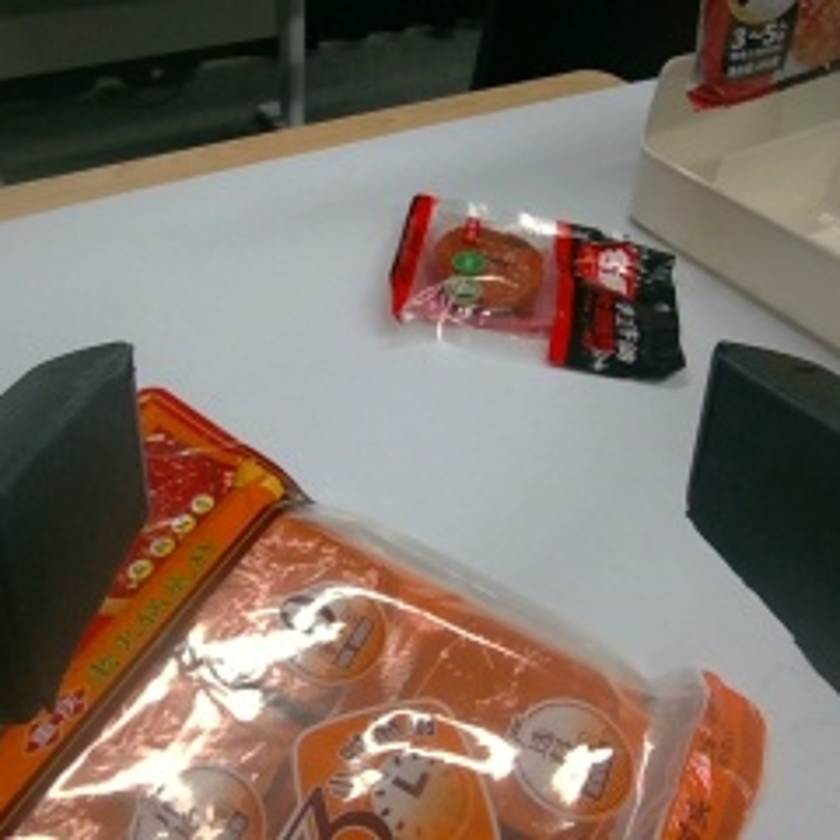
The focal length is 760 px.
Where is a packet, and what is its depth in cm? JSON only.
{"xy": [505, 271], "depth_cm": 39.6}
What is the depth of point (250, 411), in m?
0.336
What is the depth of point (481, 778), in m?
0.210
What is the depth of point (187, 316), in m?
0.381
